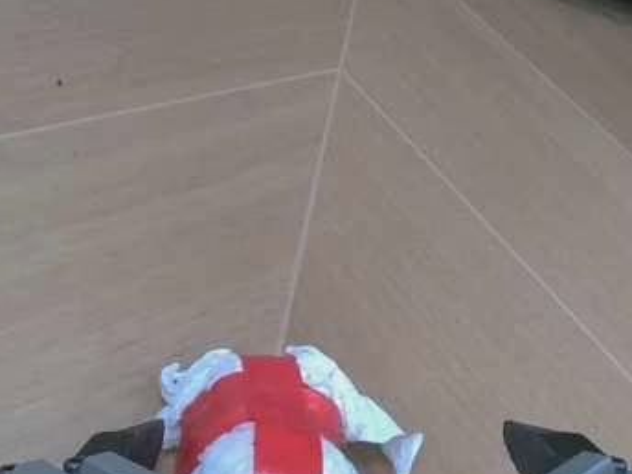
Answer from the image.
[request] how far away is the wood floor located at (50, 136) from the camera in this shot
Use a full sentence.
[reply] The range from the camera to the wood floor located at (50, 136) is 0.280 metres.
[request] Relative to the camera, is the surface at (269, 447) farther off than the surface at (35, 129)?
[reply] no
[request] How far does the surface at (124, 74) sit from the wood floor located at (50, 136)? Use a full sentence.
[reply] The distance separating the wood floor located at (50, 136) and the surface at (124, 74) is roughly 0.055 metres.
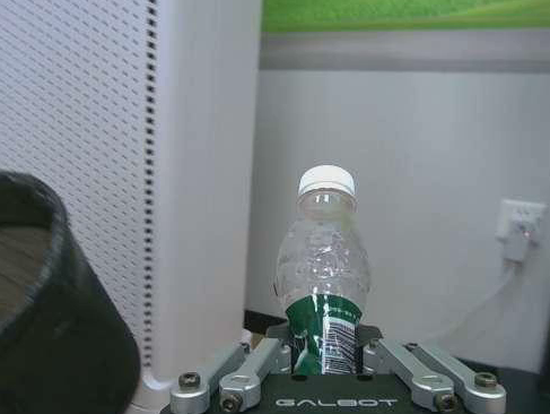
[request] how far away is the surface at (422, 17) from the camera in this shot
Use a full sentence.
[reply] The range from the camera to the surface at (422, 17) is 0.955 metres.
[request] How far does the surface at (381, 269) sit from the surface at (55, 178)? Use a full sentence.
[reply] The distance separating the surface at (55, 178) and the surface at (381, 269) is roughly 0.713 metres.
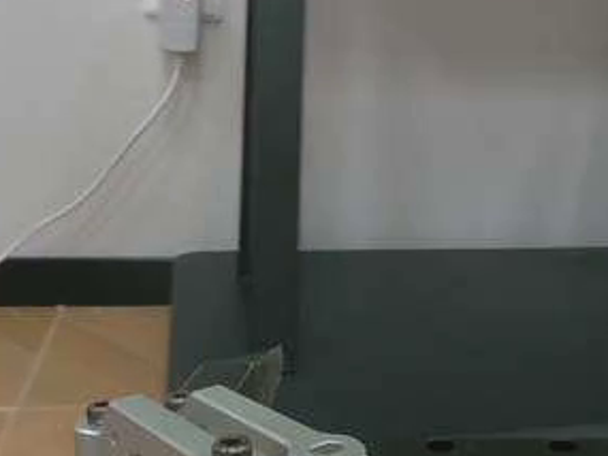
[request] how far away is the surface at (374, 86) from the camera in this shot
Use a full sentence.
[reply] The range from the camera to the surface at (374, 86) is 1.018 metres.
[request] How far does the surface at (380, 62) sit from the surface at (457, 284)? Use a full sentence.
[reply] The distance separating the surface at (457, 284) and the surface at (380, 62) is roughly 0.286 metres.
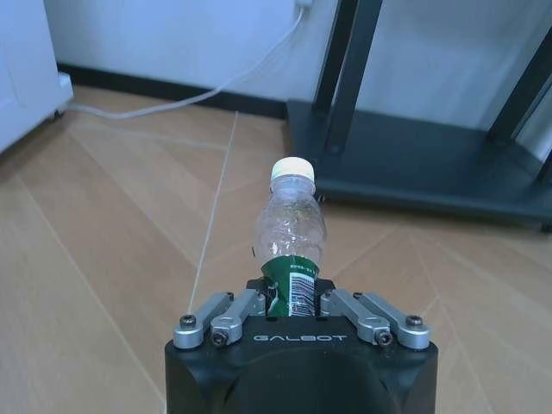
[request] how far away is the surface at (141, 185) from the camera in this shot
Use a full sentence.
[reply] The range from the camera to the surface at (141, 185) is 0.670 metres.
[request] How far does the surface at (141, 185) sit from the wooden floor located at (103, 259)? Use a full sentence.
[reply] The distance separating the wooden floor located at (103, 259) and the surface at (141, 185) is roughly 0.207 metres.
